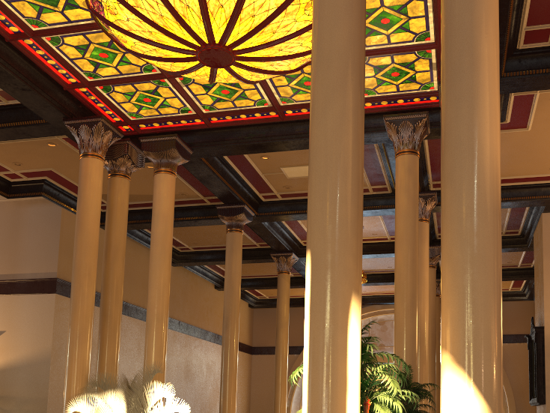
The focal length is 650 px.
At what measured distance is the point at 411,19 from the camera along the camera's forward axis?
8353mm

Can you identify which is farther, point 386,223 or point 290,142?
point 386,223

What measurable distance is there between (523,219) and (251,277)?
990cm

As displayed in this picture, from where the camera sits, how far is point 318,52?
4364 mm

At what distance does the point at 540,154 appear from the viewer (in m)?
11.9

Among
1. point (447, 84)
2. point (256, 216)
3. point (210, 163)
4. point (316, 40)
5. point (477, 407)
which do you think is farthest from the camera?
point (256, 216)

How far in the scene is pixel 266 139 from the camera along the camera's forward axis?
438 inches

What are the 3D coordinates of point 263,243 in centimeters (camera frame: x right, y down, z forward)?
(-30, 102, 1816)

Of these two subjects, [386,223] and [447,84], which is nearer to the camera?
[447,84]

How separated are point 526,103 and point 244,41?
4.80 metres

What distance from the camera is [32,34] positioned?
8.96 metres

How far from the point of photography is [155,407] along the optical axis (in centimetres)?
953

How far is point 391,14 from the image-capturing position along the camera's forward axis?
8276 mm

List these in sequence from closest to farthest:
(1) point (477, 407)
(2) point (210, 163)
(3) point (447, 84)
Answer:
(1) point (477, 407) < (3) point (447, 84) < (2) point (210, 163)

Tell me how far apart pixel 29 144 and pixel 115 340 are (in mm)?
4143

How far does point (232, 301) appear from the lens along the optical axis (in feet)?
44.7

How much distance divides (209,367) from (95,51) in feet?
48.2

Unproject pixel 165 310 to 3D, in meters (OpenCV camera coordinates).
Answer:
(-1.73, 1.64, 10.34)

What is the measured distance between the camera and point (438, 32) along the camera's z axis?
8.47 m

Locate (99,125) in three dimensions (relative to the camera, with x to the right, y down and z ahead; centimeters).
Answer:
(-266, -117, 1046)

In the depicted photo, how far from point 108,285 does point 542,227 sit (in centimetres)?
916

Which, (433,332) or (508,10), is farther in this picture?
(433,332)

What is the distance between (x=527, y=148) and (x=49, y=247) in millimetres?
9909
